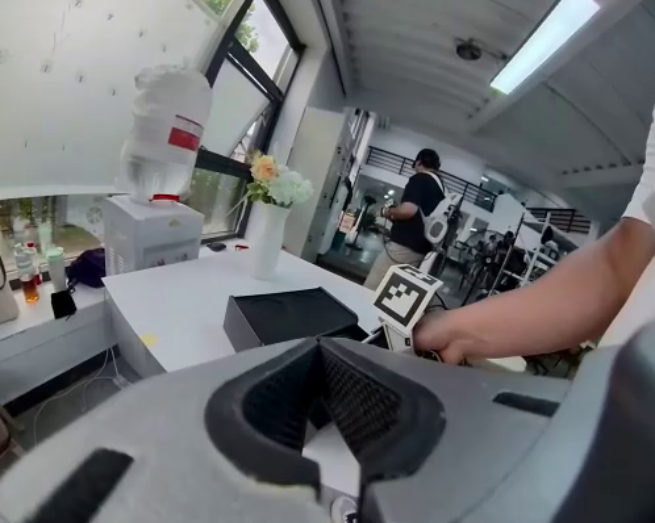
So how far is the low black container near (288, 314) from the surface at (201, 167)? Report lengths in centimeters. 148.8cm
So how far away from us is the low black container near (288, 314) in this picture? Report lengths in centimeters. 37.6cm
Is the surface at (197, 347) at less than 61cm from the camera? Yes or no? yes
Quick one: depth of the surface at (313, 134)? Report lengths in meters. 1.627m
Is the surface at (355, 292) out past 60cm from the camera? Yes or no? yes
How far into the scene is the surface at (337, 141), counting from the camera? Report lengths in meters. 1.609m
